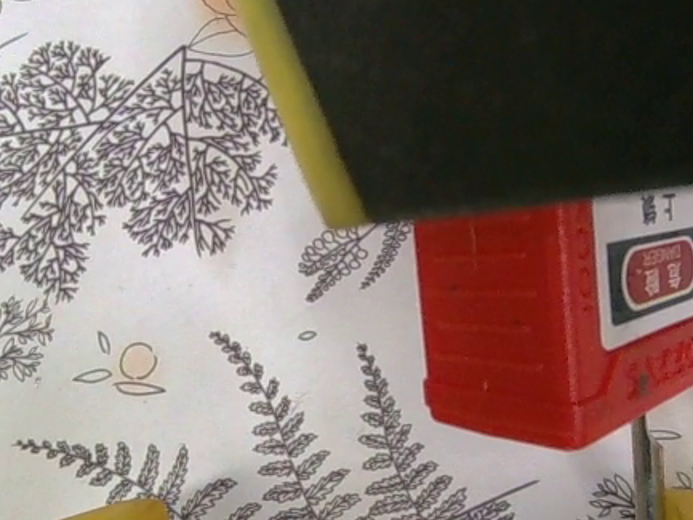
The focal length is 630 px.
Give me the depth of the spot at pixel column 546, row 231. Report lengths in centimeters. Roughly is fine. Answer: The camera is 6 centimeters from the spot at pixel column 546, row 231.
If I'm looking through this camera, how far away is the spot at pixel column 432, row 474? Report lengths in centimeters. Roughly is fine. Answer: Estimated at 10 centimeters.
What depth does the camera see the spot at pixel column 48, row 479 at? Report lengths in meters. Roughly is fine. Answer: It's about 0.12 meters away.
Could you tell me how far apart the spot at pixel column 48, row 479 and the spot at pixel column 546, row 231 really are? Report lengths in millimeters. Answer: Best guess: 105 millimeters.
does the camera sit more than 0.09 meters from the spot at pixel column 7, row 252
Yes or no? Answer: yes
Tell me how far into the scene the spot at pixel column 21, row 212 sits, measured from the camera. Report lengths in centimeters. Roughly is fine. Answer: 14 centimeters or so.
